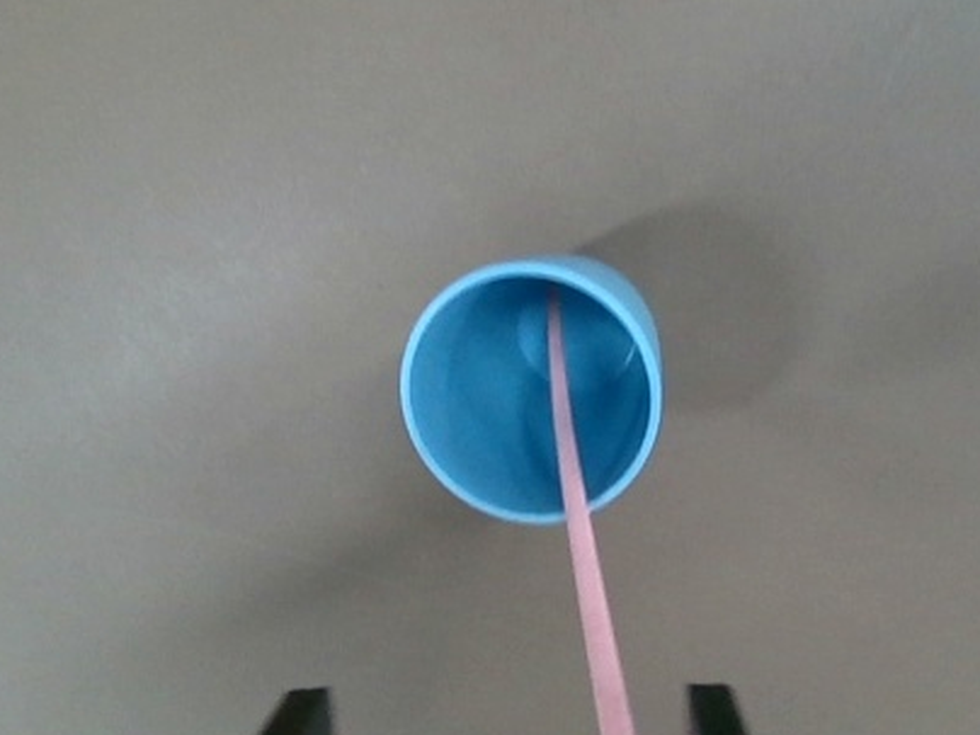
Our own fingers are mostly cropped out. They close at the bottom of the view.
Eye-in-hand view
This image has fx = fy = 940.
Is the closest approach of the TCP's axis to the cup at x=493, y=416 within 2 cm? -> No.
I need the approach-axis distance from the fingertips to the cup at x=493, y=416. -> That'd be 18.4 cm.
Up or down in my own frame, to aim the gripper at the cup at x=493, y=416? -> It's up.
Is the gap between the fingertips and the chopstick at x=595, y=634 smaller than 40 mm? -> No.
